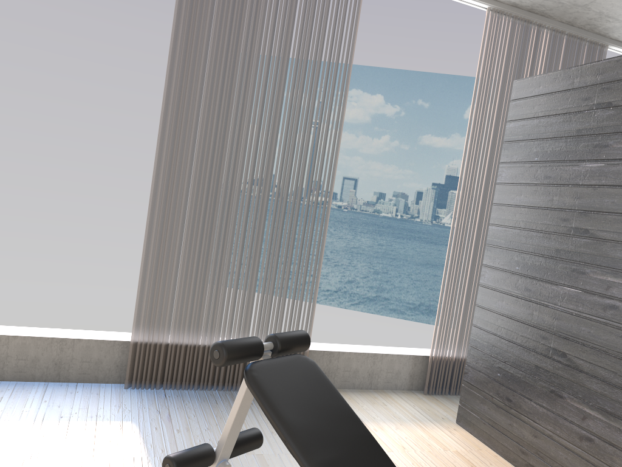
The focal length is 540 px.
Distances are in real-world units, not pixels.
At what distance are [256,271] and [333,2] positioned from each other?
1722 millimetres

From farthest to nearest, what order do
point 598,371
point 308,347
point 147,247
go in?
point 147,247 > point 598,371 > point 308,347

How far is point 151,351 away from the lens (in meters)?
3.17

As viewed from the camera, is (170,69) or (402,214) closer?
(170,69)

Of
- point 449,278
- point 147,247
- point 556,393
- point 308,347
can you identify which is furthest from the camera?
point 449,278

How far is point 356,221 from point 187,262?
29.7 m

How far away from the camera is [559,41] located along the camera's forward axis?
3905 millimetres

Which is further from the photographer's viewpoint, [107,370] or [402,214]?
[402,214]

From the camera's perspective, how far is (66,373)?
3095mm

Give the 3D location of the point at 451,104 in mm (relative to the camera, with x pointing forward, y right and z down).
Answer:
(31503, 8188, -7513)

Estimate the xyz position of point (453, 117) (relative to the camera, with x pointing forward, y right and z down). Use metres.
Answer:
(31.50, 8.33, -6.80)

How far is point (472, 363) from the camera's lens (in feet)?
10.8

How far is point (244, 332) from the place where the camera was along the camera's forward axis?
3.38 meters

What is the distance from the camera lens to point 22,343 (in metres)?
3.00

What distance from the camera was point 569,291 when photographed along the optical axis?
2681 mm

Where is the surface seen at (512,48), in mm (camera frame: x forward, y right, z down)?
(3775, 1411, -1296)

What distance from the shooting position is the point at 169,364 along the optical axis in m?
3.22

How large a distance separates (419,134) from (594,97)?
30063mm

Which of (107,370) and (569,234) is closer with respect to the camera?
(569,234)

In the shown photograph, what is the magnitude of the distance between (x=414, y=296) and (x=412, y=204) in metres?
5.51

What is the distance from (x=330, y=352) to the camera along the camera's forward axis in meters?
3.64

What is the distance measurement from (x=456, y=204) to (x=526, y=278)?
928 mm

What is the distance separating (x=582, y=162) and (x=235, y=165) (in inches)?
74.1
